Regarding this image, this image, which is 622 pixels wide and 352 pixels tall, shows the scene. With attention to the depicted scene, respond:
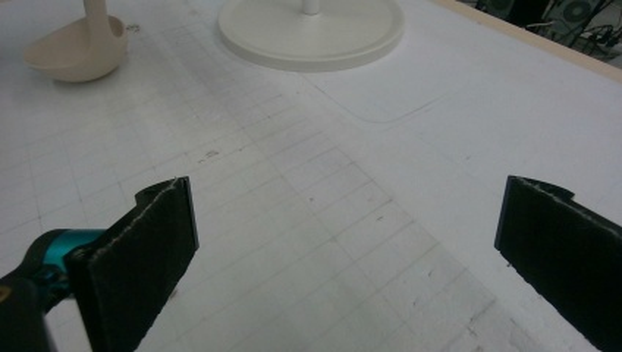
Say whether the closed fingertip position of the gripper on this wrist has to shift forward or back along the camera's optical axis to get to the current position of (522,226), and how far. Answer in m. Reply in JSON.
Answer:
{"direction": "back", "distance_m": 0.030}

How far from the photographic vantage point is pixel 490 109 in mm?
262

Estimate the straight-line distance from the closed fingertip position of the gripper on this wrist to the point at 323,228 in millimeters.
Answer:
83

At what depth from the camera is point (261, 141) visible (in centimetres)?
24.0

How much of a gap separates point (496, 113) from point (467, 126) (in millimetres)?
33

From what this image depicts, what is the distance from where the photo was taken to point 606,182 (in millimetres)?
210

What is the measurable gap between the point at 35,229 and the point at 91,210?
0.03 m

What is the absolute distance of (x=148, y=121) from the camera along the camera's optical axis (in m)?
0.26

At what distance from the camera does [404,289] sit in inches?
6.53

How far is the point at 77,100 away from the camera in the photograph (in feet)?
0.90

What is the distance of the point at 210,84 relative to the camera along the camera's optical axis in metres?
0.29

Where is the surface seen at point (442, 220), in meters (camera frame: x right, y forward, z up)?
(0.080, 0.193, -0.027)

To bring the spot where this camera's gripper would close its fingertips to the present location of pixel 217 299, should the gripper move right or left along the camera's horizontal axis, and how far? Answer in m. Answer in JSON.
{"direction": "left", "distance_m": 0.057}

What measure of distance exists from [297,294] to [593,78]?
1.084 feet

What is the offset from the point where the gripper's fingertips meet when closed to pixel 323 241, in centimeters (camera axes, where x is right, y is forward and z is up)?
(-0.1, 7.3, -3.2)

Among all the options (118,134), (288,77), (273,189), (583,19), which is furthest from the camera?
(583,19)

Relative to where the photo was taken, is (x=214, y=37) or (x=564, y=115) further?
(x=214, y=37)

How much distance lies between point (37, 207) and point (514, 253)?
0.26 metres

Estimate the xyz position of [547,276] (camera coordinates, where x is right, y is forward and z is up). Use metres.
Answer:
(0.057, 0.076, -0.024)

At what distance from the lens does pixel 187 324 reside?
156 mm

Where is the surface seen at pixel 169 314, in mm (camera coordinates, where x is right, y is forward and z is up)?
(-71, 159, -70)

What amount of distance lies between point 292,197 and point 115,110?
177mm

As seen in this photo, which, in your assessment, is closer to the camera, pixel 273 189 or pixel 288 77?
pixel 273 189

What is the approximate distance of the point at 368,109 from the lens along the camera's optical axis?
26.4 cm

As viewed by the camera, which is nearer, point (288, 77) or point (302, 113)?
point (302, 113)

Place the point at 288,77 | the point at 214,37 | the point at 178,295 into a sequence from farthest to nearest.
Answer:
the point at 214,37
the point at 288,77
the point at 178,295

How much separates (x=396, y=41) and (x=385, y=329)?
10.89 inches
